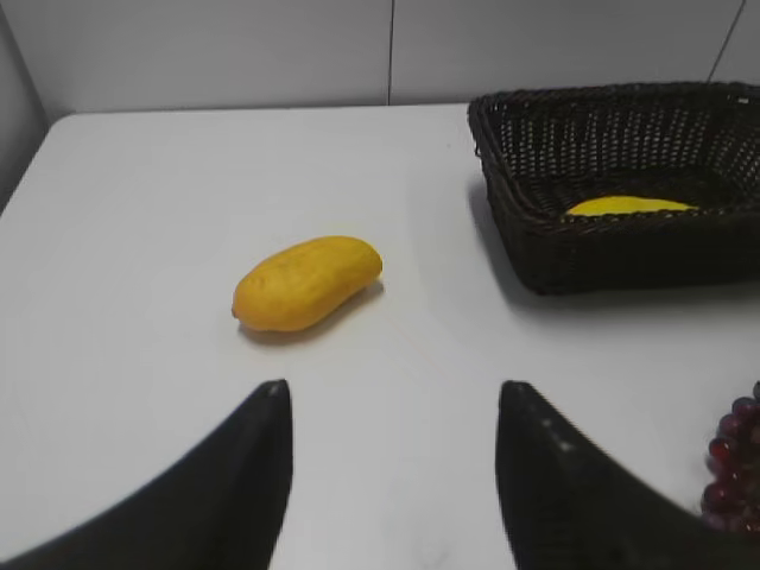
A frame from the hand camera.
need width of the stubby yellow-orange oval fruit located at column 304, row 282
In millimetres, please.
approximately 57 mm

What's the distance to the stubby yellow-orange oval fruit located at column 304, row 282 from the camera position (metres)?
approximately 0.411 m

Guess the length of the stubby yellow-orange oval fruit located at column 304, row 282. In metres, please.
approximately 0.116 m

